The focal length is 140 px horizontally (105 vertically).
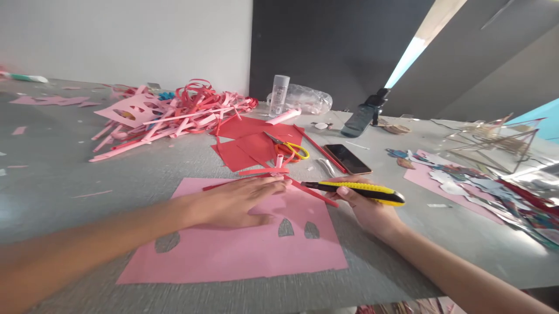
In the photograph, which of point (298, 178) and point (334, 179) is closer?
point (334, 179)

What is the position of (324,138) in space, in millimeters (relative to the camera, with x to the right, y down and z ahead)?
(176, -97, 526)

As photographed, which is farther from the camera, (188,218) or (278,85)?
(278,85)

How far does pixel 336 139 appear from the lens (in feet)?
1.778

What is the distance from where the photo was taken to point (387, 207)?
20.9 cm

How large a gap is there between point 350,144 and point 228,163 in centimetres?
44.2

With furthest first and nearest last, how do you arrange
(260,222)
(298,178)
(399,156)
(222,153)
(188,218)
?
(399,156), (222,153), (298,178), (260,222), (188,218)

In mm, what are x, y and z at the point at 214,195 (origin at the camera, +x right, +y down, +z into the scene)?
(-104, 82, 226)

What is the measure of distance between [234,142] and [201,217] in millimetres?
288

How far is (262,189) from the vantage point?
0.258 m

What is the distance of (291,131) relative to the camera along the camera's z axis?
53.5 centimetres

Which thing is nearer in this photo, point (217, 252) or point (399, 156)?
point (217, 252)

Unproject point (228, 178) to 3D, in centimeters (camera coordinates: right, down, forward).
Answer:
(-11.3, 6.4, 31.4)

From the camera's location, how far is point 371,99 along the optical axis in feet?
1.510

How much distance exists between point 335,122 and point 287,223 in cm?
64.0

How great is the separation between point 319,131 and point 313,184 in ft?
1.281

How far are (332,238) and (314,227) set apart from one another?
35 mm

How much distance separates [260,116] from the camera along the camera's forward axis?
0.631 meters

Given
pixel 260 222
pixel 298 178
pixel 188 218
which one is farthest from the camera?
pixel 298 178

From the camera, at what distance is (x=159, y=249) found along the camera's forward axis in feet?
0.644

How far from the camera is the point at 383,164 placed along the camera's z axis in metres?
0.441

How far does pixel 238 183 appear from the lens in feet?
0.914

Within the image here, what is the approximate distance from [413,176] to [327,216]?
0.356 meters
